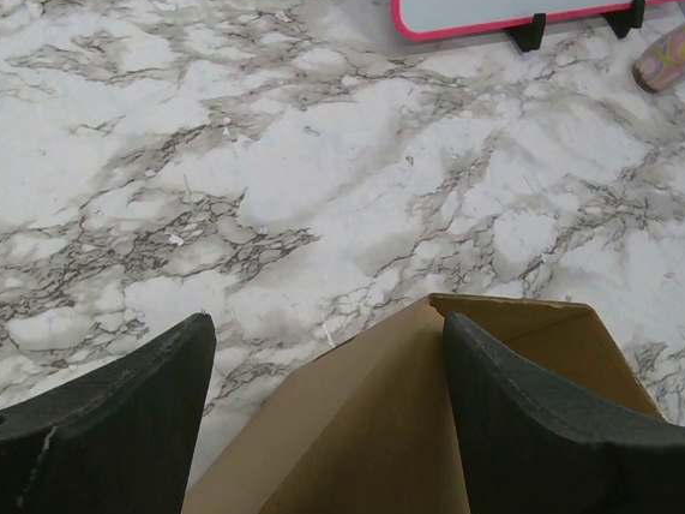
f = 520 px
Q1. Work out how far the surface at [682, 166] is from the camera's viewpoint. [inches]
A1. ~20.2 inches

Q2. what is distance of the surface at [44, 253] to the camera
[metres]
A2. ~0.293 metres

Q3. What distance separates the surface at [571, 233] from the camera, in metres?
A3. ~0.431 metres

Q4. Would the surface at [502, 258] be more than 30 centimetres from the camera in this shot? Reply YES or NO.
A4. YES

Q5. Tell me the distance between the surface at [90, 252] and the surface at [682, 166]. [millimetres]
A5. ~539 millimetres

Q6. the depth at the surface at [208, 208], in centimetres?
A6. ~33.3 centimetres

